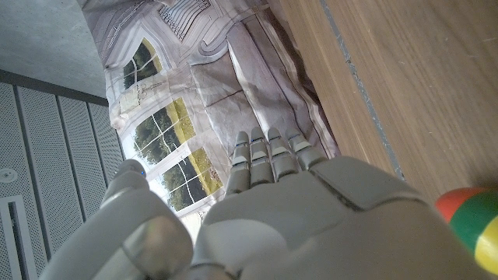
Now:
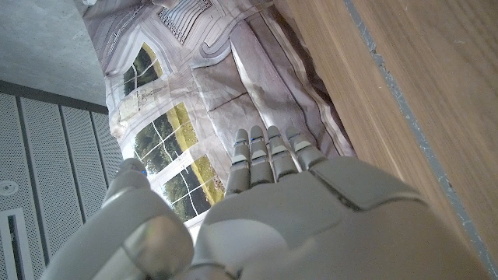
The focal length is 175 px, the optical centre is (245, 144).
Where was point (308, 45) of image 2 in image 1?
[299, 48]
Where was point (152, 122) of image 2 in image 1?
[152, 115]
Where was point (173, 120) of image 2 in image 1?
[172, 114]
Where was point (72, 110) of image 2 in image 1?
[69, 101]
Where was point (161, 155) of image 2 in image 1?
[160, 147]
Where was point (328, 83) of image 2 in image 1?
[316, 84]
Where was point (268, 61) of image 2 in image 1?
[263, 61]
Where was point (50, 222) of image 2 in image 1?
[49, 209]
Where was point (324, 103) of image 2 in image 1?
[312, 103]
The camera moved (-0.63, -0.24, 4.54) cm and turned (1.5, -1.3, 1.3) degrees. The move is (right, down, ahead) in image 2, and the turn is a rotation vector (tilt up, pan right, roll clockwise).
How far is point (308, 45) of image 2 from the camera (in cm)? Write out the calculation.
Match in image 1: (299, 48)
Lens distortion: small, but non-square pixels can throw off triangulation
Depth by eye ≈ 51.2 cm
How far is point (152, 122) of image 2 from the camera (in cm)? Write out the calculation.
Match in image 1: (152, 115)
Lens distortion: small
Corrected for the turn = (152, 115) rotated by (-1.5, 1.3, -1.3) degrees = (157, 122)
Shift in x = 157 - 152 = 5 px, too small to triangulate
Depth by eye ≈ 61.4 cm
